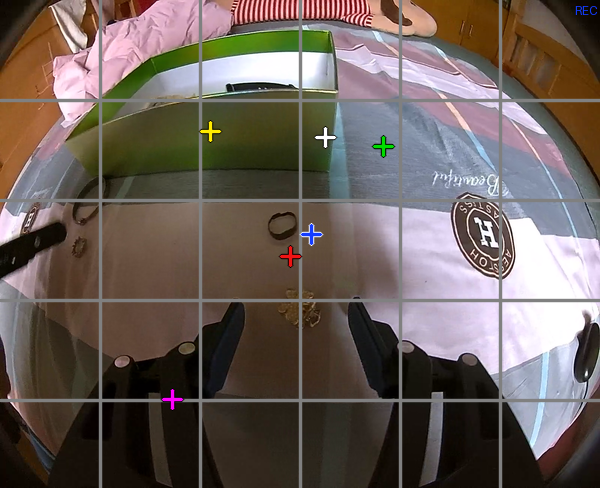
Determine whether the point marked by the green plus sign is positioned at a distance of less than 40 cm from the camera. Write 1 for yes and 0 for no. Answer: 1
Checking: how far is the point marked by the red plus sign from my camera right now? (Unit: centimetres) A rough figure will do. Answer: 15
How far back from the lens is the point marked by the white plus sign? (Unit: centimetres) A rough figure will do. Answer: 15
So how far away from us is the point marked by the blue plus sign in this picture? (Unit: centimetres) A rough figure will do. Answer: 15
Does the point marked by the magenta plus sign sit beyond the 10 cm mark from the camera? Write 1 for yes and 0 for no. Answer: 0
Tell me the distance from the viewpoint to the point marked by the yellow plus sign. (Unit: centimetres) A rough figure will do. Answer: 14
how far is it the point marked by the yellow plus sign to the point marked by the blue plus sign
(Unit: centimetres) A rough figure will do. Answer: 10
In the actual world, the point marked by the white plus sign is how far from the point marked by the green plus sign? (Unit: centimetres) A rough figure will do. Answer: 8
